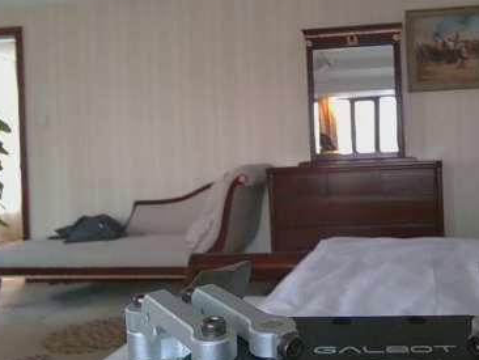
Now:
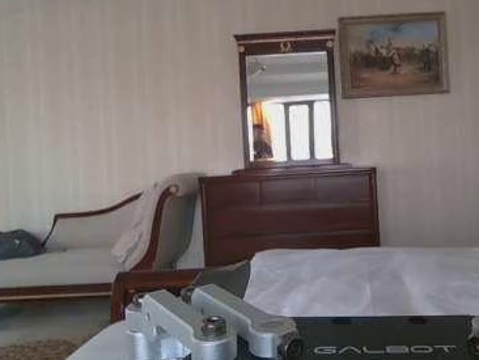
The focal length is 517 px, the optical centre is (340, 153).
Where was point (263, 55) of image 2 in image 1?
[330, 49]
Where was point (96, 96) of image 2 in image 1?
[172, 90]
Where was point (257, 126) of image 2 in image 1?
[323, 120]
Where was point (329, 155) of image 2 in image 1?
[394, 148]
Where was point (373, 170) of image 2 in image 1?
[438, 164]
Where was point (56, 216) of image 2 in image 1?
[136, 203]
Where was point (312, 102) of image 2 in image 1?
[377, 97]
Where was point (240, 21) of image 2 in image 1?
[308, 16]
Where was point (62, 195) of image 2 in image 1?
[141, 183]
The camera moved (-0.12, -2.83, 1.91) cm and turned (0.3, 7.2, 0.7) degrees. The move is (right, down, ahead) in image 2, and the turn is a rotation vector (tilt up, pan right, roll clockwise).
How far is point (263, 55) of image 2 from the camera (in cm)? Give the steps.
Same point in image 1: (330, 49)
Lens distortion: small
Corrected for the turn = (330, 49) rotated by (-0.3, -7.2, -0.7) degrees = (263, 51)
Disparity in y = 51 − 55 = -4 px, too small to triangulate
Estimated depth ≈ 377.4 cm
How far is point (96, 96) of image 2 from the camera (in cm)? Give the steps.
Same point in image 1: (172, 90)
Lens distortion: small
Corrected for the turn = (172, 90) rotated by (-0.3, -7.2, -0.7) degrees = (96, 92)
Disparity in y = 92 − 96 = -4 px, too small to triangulate
Estimated depth ≈ 380.2 cm
